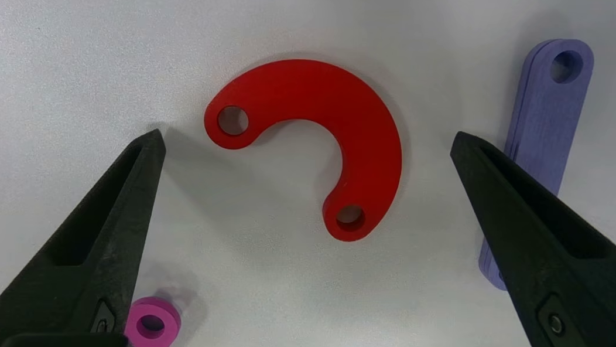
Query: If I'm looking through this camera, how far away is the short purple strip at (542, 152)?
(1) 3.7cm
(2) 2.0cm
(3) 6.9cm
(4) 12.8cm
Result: (4) 12.8cm
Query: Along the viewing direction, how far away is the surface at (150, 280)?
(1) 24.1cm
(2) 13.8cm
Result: (2) 13.8cm
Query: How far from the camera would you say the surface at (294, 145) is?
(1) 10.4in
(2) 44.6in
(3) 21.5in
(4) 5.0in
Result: (4) 5.0in
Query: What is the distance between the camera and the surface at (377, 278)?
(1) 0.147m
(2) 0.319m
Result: (1) 0.147m
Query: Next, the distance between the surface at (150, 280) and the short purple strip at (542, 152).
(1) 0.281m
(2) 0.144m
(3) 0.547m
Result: (2) 0.144m
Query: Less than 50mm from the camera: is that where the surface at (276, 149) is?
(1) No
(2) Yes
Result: (1) No
